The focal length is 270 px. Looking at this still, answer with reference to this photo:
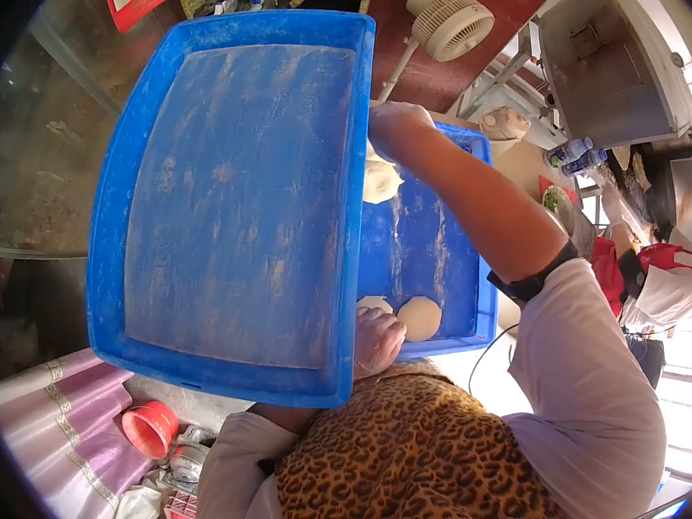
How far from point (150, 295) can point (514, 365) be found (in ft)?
1.49

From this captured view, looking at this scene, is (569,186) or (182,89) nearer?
(182,89)

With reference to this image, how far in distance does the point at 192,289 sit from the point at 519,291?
366 millimetres

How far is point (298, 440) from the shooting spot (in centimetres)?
29.8

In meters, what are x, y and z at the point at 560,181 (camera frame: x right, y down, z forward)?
(0.791, -0.286, 0.718)

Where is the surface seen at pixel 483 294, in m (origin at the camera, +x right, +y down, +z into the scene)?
(0.289, 0.076, 0.505)

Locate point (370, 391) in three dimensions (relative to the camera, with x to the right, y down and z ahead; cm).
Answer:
(3.2, 18.8, 34.3)

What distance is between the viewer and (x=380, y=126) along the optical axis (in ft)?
1.03

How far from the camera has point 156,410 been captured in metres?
0.96

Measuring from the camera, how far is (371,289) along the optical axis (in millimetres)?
503

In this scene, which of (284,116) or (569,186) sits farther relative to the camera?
(569,186)

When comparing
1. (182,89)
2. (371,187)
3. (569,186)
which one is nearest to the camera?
(182,89)

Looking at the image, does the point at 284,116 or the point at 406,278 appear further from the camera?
the point at 406,278

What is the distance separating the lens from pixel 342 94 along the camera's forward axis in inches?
11.81

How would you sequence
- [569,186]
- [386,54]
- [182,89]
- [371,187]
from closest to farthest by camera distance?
1. [182,89]
2. [371,187]
3. [569,186]
4. [386,54]

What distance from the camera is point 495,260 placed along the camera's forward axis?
0.27 metres

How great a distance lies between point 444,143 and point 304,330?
0.858 feet

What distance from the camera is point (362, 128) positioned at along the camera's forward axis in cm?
22.8

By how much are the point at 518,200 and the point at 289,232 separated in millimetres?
247

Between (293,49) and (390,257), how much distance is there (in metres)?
0.41

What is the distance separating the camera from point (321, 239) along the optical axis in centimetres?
28.4

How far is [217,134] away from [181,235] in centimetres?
13.0

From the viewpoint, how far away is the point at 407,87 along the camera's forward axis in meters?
1.16
